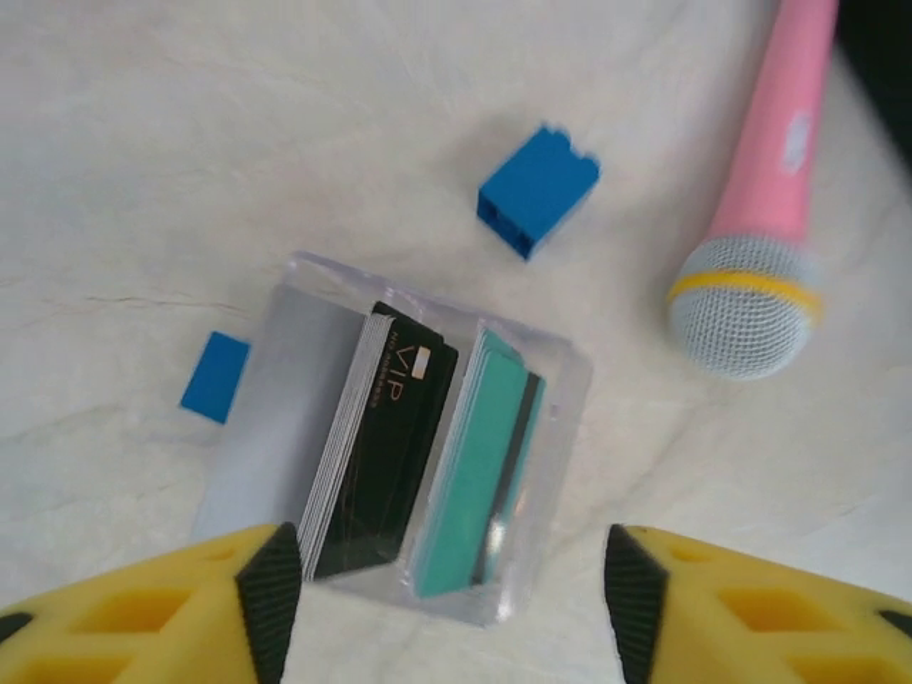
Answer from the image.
Camera view: the pink microphone left or right of the gripper? Format: JSON Answer: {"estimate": "right"}
Along the approach axis only, how far from the fingertips to the blue block at pixel (533, 191)? Report lengths in centimeters. Format: JSON Answer: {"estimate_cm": 15.4}
Operator check: the blue block at pixel (533, 191) left or right of TCP? Format: JSON Answer: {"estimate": "right"}
Find the gripper-frame vertical offset from the pointing axis to the blue block at pixel (533, 191). Report lengths in centimeters. Format: JSON Use signs: + is up. Answer: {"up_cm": 3.0}
